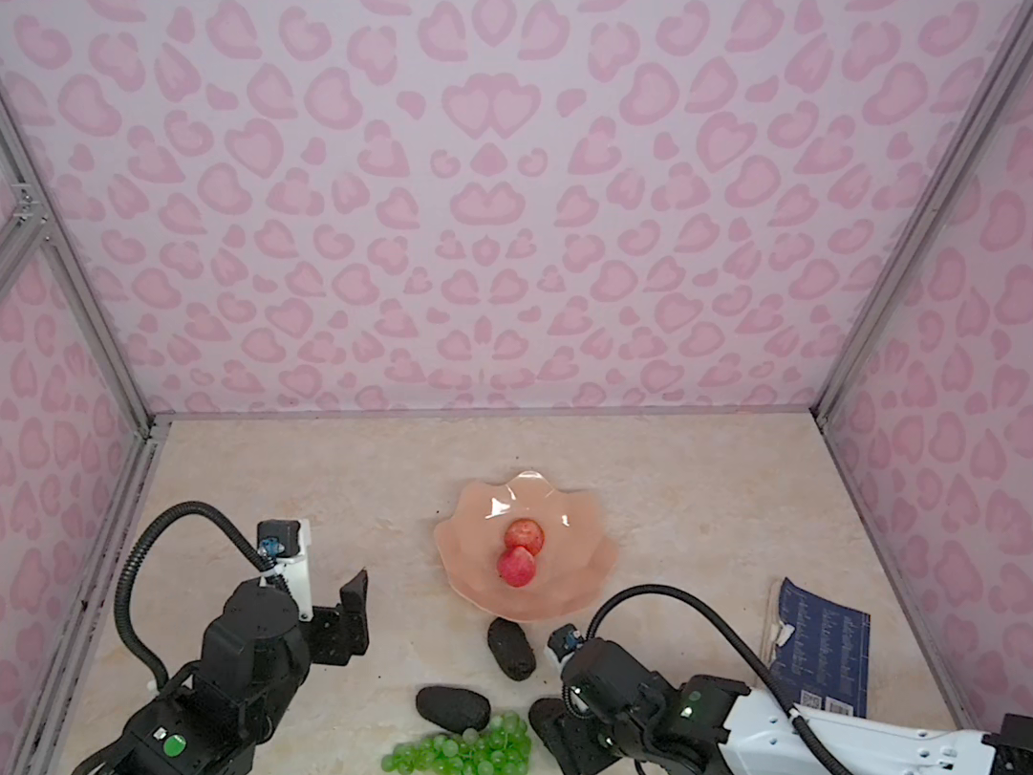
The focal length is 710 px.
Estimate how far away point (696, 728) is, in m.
0.597
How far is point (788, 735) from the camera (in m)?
0.545
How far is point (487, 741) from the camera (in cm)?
83.8
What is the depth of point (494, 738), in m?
0.835
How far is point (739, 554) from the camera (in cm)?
104.8
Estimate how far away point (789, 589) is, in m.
0.981
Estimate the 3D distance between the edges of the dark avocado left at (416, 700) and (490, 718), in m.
0.094
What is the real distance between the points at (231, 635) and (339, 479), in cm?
64.4
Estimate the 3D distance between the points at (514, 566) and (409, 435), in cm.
34.3
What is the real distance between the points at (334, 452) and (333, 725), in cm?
46.2
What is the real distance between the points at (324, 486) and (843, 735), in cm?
81.0
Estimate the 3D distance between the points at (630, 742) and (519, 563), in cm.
33.1
